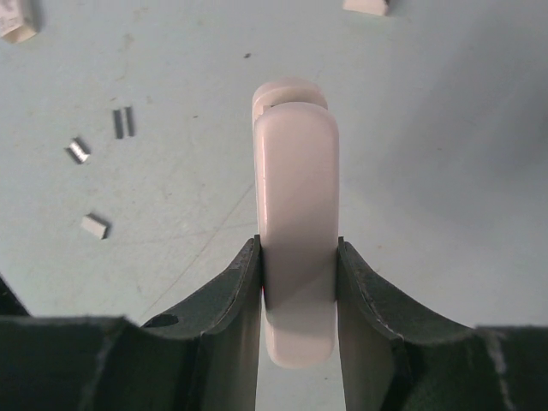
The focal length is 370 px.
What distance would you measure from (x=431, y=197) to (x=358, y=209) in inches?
2.03

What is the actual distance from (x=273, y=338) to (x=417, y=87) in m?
0.196

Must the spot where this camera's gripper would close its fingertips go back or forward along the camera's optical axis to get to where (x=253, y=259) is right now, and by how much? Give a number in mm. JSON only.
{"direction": "back", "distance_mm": 32}

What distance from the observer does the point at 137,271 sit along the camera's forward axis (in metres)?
0.334

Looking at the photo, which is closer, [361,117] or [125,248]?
[361,117]

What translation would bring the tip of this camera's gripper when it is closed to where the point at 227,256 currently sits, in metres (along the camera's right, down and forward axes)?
(-0.048, 0.024, 0.154)

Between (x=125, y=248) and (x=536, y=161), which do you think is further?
(x=125, y=248)

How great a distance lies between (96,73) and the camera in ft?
1.121

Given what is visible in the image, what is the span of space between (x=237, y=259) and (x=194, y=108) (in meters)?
0.220

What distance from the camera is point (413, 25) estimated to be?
24.6 cm

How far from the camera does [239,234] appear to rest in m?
0.298

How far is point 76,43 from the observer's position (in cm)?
34.8

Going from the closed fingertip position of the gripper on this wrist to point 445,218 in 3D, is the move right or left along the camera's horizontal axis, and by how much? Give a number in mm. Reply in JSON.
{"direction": "right", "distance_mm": 106}

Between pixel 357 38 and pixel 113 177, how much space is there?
23.7 centimetres

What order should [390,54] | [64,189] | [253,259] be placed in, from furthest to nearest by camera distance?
[64,189]
[390,54]
[253,259]

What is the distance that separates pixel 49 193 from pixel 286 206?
0.326m

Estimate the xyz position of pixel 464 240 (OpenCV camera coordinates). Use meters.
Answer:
(0.129, 0.023, 0.239)

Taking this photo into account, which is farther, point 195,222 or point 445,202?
point 195,222

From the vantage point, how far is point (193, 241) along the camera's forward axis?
31.3 cm

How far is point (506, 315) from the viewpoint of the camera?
0.759 feet

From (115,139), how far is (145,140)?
3.2 centimetres

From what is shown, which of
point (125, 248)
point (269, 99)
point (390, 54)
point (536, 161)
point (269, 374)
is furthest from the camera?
point (125, 248)

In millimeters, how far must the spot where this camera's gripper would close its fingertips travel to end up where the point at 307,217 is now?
28

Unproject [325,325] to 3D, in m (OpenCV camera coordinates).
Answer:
(0.020, 0.045, 0.138)

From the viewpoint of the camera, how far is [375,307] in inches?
3.10

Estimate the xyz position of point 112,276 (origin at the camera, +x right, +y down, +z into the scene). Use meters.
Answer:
(-0.144, 0.064, 0.344)

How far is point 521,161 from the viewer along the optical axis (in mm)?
225
